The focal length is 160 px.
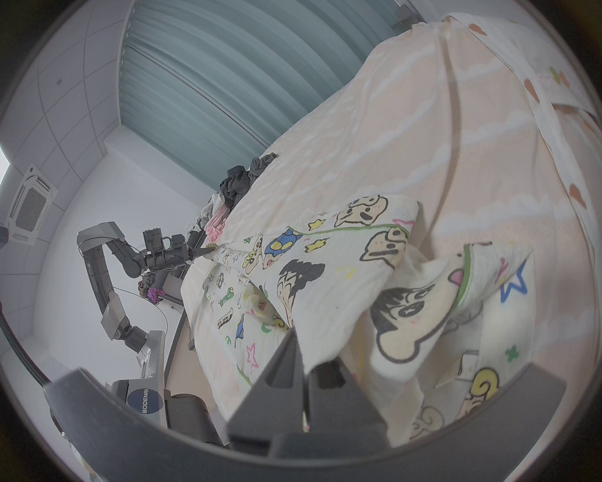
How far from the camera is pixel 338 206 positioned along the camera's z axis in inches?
7.52

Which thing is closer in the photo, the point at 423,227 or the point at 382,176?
the point at 423,227

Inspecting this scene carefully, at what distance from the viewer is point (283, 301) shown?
0.127 meters

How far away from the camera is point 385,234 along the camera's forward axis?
11.3 cm

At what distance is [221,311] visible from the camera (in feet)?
0.887

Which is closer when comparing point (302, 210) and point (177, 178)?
point (302, 210)

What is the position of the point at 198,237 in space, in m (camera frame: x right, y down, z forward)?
(-1.736, -0.061, 2.462)

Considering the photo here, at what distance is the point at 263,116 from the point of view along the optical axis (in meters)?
1.330

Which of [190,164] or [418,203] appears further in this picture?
[190,164]

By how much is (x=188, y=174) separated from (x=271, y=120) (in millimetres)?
1994

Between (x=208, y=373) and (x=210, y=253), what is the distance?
32.4cm

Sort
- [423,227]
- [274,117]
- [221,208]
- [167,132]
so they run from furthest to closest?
1. [167,132]
2. [274,117]
3. [221,208]
4. [423,227]

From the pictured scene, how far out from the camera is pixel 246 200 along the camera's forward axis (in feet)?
2.306

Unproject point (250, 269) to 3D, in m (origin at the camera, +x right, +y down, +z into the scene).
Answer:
(-0.073, 0.041, 0.228)

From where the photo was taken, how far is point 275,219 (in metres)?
0.328

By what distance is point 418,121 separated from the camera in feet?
0.381

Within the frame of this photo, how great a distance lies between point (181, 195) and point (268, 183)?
2.688 meters

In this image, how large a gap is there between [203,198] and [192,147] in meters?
0.956

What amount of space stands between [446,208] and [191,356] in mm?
2475

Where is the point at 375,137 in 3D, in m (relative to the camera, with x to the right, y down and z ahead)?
(0.092, -0.127, 0.167)

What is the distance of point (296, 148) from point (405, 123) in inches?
18.78

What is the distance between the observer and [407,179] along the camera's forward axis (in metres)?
0.121

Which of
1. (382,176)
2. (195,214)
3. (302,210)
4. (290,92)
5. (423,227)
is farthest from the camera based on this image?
(195,214)
